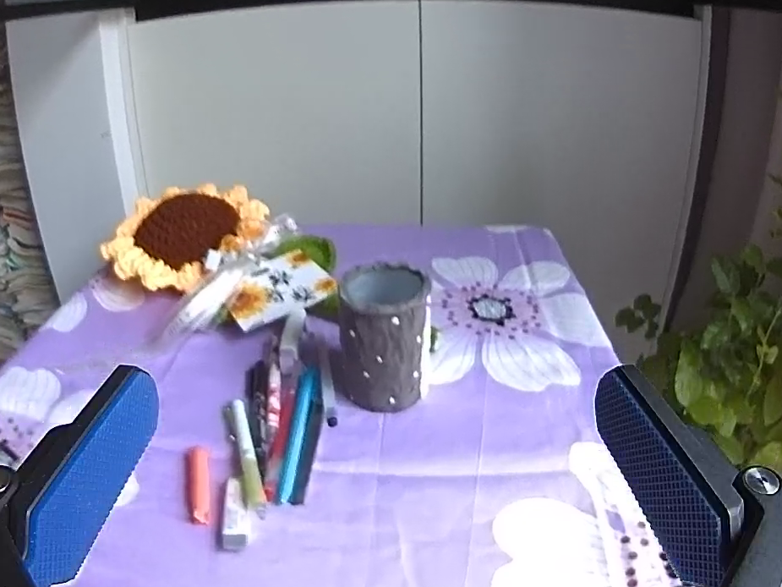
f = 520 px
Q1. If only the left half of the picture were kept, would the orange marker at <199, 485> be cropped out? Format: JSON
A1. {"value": "no"}

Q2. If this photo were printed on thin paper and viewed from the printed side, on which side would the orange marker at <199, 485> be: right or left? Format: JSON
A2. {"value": "left"}

